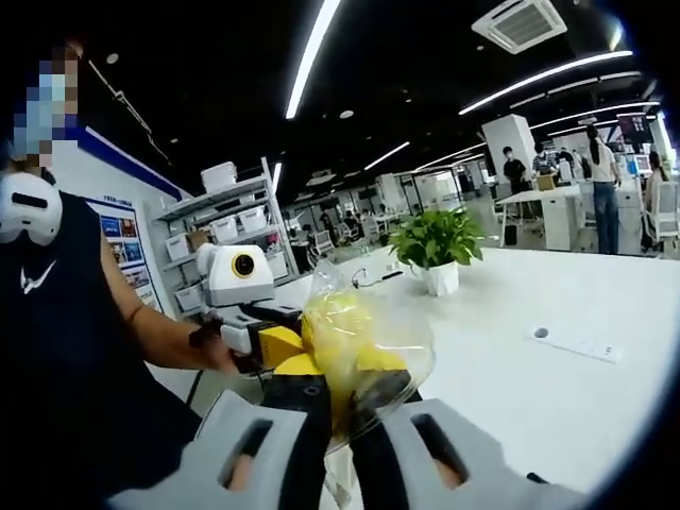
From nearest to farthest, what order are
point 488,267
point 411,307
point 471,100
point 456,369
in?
1. point 456,369
2. point 411,307
3. point 488,267
4. point 471,100

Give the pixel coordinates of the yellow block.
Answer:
(338,329)

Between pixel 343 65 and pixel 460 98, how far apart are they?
2.272m

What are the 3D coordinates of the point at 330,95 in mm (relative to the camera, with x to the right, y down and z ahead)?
(-143, -2063, 2438)

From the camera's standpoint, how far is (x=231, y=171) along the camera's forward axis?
2.269m

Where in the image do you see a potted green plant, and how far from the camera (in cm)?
(436, 250), 67.4 cm

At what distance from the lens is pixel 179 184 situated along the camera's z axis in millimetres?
3189

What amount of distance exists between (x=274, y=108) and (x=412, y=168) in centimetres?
407.9

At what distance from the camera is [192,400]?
1369 mm

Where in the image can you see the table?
(530, 414)

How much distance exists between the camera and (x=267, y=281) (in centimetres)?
23.2

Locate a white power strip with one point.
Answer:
[574,345]

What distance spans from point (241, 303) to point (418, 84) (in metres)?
3.440

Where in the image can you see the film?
(409,351)

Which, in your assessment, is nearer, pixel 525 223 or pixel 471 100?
pixel 471 100

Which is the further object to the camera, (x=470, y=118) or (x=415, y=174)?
(x=415, y=174)

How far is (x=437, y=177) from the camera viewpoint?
4942 mm

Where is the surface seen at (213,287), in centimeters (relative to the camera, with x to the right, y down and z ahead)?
(-12.7, 3.5, 19.3)

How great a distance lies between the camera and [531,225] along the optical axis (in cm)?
299.1

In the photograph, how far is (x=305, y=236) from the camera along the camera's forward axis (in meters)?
5.415

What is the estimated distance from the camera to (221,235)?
208.1 cm

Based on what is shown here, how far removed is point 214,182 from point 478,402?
2783 mm
